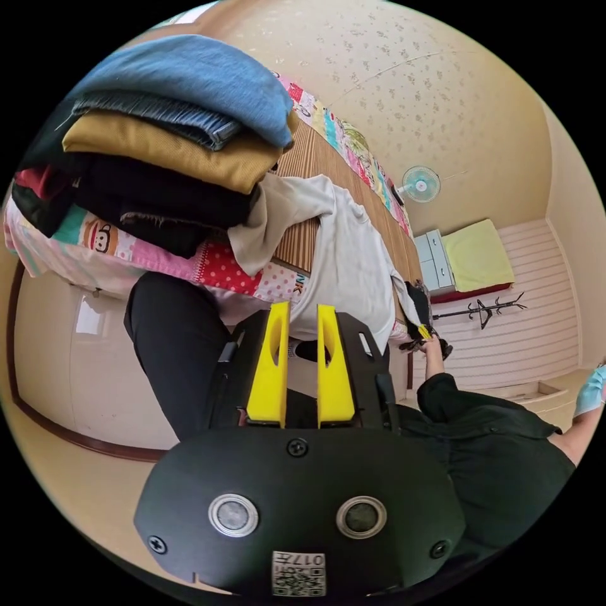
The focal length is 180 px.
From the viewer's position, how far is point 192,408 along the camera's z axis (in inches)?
8.24

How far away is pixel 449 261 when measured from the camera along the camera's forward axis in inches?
81.77

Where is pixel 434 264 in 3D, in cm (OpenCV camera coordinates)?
(190.7, -66.5, 216.1)

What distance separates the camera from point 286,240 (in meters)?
0.41

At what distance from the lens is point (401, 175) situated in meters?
1.48

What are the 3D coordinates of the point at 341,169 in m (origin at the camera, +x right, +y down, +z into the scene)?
(0.183, -0.705, 0.720)

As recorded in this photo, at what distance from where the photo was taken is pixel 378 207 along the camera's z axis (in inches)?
38.22

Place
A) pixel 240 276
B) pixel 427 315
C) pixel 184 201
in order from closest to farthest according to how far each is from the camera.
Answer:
pixel 184 201, pixel 240 276, pixel 427 315

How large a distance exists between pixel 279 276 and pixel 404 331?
862 millimetres

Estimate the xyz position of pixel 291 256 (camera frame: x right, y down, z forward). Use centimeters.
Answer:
(-3.1, -12.7, 41.3)

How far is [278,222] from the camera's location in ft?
0.98

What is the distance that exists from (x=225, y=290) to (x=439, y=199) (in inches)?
108.40

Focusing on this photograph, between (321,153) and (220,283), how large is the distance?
757 mm

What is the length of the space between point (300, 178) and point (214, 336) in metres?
0.47

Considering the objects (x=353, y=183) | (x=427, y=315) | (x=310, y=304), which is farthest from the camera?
(x=427, y=315)

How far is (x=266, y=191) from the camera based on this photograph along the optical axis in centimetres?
26.9

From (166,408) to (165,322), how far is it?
14.3 cm

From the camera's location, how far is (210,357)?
25.0 cm

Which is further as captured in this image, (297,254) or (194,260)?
(297,254)

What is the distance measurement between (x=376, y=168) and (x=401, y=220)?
1.829 ft

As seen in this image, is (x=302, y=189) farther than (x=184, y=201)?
Yes

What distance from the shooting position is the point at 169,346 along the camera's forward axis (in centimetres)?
22.4

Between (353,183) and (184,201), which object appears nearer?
(184,201)
